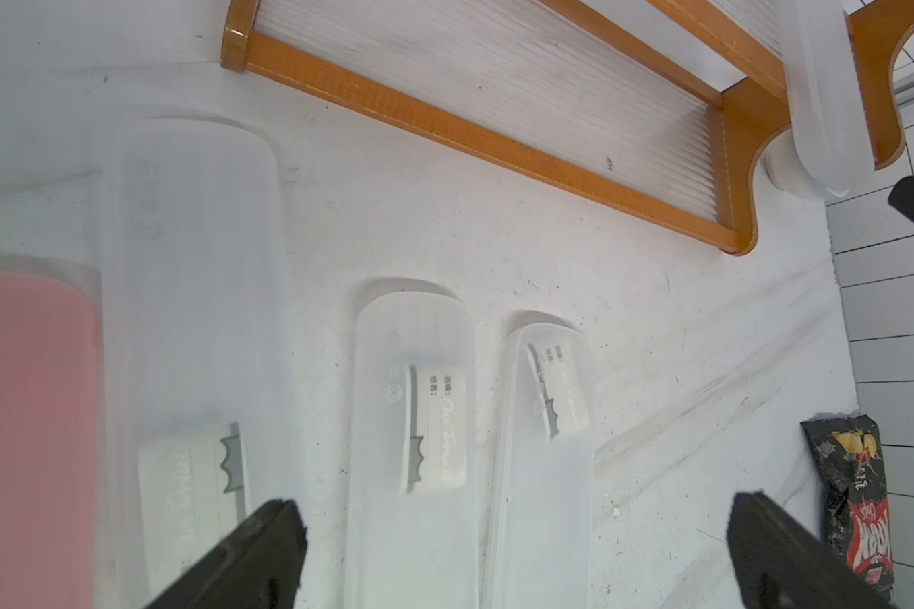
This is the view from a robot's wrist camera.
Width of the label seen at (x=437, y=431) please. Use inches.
About 1.6 inches.
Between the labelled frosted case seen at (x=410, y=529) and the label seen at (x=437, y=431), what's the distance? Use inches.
About 2.1 inches.
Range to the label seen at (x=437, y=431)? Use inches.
About 11.1 inches.
